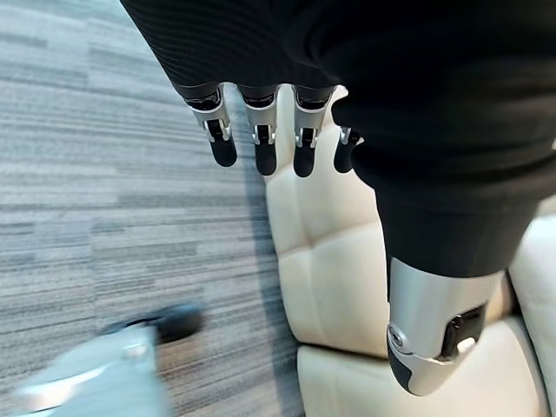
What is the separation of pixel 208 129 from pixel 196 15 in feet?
0.322

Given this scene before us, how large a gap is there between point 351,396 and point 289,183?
0.400m

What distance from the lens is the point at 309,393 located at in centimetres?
55.8

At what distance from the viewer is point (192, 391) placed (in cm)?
55.7

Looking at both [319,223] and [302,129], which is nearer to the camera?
[302,129]

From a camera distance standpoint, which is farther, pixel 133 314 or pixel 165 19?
pixel 133 314

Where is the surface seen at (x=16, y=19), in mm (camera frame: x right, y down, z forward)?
(-585, -447, 577)

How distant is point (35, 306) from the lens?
1.599 ft

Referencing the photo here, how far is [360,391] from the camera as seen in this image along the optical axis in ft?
1.402

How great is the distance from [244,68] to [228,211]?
618mm

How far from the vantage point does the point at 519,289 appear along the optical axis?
0.510m

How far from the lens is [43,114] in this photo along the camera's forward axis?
1.852 feet

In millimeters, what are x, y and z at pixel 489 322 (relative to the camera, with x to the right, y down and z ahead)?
(345, 166, 457)

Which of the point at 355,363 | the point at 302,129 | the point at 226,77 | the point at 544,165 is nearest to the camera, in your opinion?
the point at 544,165

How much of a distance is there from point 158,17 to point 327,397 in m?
0.581

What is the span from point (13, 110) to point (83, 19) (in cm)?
28.5

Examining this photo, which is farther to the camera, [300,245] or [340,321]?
[300,245]

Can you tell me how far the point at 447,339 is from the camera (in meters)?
0.063

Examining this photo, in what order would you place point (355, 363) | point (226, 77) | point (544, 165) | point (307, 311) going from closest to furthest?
1. point (544, 165)
2. point (226, 77)
3. point (355, 363)
4. point (307, 311)

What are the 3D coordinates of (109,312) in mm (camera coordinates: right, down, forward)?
(-338, 173, 532)

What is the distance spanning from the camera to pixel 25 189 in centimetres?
52.2

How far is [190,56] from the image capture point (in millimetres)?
79

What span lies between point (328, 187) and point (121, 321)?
18.71 inches
